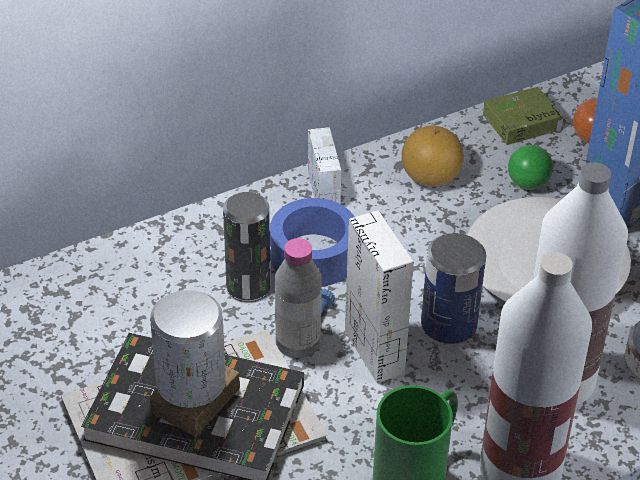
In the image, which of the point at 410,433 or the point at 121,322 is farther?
the point at 121,322

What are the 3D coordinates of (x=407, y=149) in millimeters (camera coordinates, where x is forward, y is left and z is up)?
(1898, -111, 114)

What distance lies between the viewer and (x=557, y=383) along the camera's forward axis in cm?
144.9

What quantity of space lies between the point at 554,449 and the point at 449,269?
24.0 cm

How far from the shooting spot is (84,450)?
5.274 feet

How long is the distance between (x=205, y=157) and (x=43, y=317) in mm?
562

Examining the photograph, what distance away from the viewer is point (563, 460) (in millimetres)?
1568

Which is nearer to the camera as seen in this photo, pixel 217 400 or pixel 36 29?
pixel 217 400

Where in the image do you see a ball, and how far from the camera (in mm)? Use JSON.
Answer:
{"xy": [530, 167], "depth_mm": 1889}

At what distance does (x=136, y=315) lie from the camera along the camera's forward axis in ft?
5.783

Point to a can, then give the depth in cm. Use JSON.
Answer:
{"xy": [247, 245], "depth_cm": 171.2}

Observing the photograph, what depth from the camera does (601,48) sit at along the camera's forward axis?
2.551 m

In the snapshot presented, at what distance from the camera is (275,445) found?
62.43 inches

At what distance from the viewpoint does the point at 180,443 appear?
158.6 centimetres

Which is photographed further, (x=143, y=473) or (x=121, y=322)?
(x=121, y=322)

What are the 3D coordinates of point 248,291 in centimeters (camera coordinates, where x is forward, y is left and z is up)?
(176.5, 8.4, -6.1)

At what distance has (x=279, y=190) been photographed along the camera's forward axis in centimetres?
192.2

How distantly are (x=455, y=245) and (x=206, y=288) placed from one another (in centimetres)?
31.4

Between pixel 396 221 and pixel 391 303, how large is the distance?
290 mm
